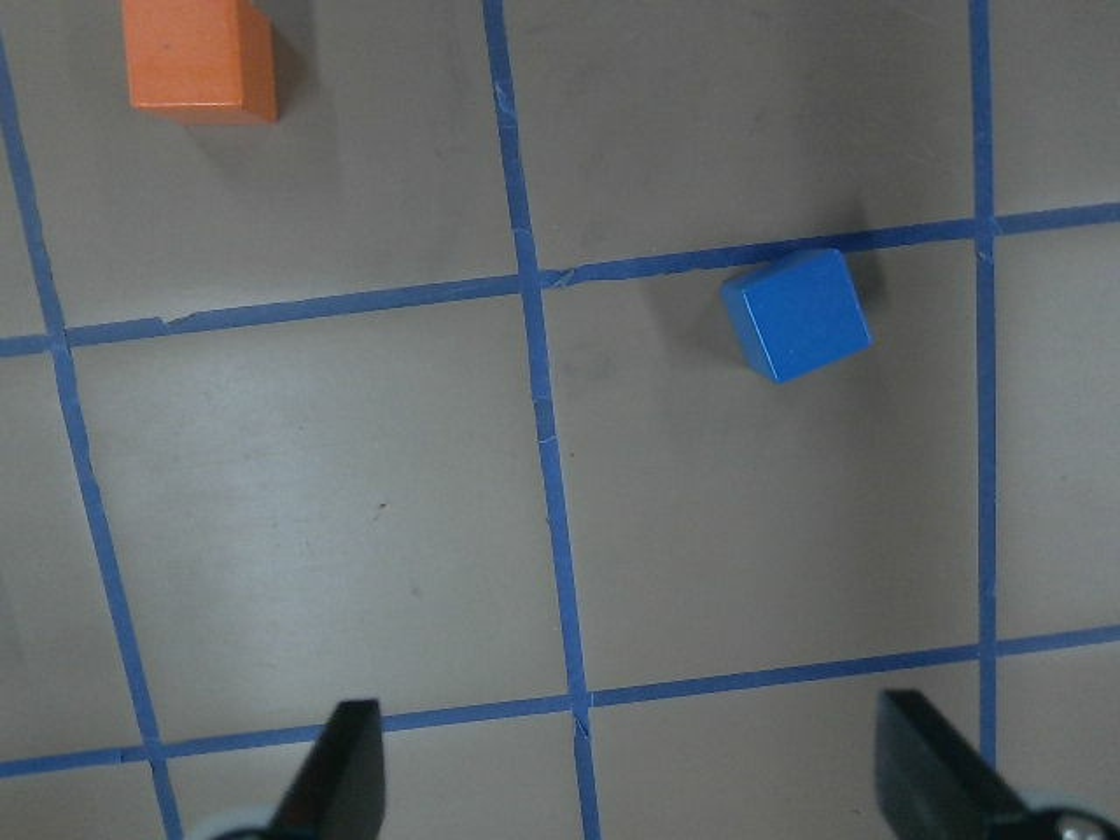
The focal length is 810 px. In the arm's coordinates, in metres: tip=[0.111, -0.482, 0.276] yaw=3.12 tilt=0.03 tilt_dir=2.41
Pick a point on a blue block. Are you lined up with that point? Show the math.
Blue block: at (795, 310)
Where the gripper would land: (574, 458)
Gap right in the image ≈ 0.102 m
Gap up in the image ≈ 0.076 m
Image right, in the arm's axes = (cos(yaw), sin(yaw)) = (cos(3.12), sin(3.12)) = (-1.000, 0.022)
Image up, in the arm's axes = (-sin(yaw), cos(yaw)) = (-0.022, -1.000)
Move = gap right * image right + gap up * image up = 0.102 * (-1.000, 0.022) + 0.076 * (-0.022, -1.000) = (-0.104, -0.074) m
Target = tip + move = (0.111, -0.482) + (-0.104, -0.074) = (0.007, -0.556) m
Length of the move = sqrt((-0.104)^2 + (-0.074)^2) = 0.128 m
Lined up (within 0.02 m)? 0.128 >= 0.02, so no
